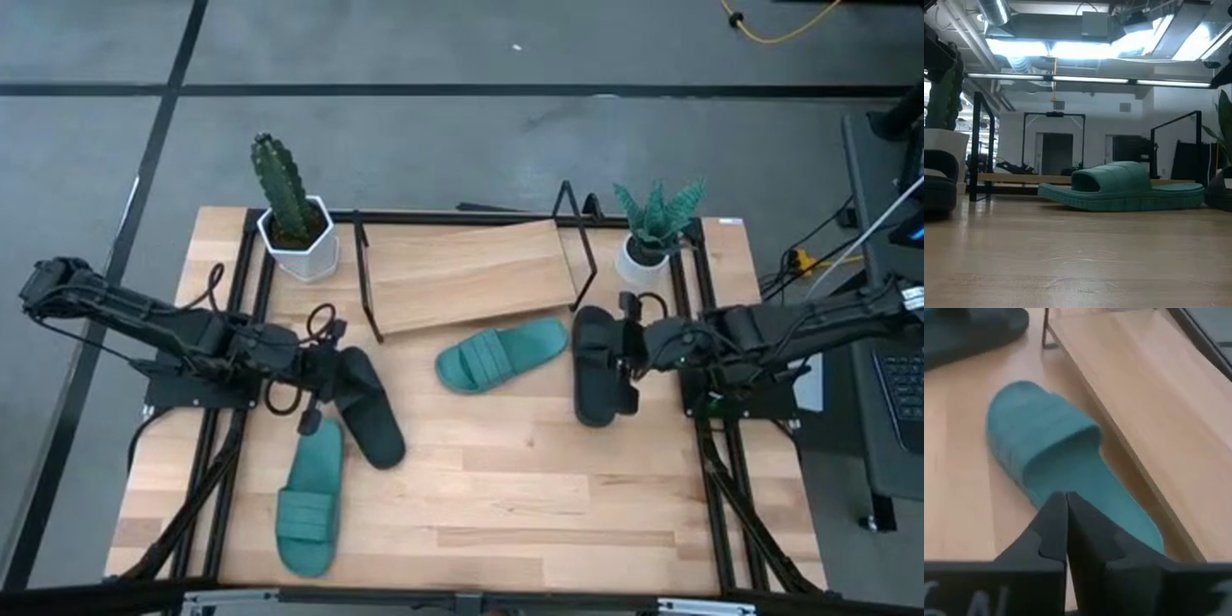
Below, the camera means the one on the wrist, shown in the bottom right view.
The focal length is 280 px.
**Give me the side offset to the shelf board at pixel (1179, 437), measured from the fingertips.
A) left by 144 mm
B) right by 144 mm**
B)

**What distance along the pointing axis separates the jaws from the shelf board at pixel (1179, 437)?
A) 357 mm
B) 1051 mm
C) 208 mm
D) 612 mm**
C)

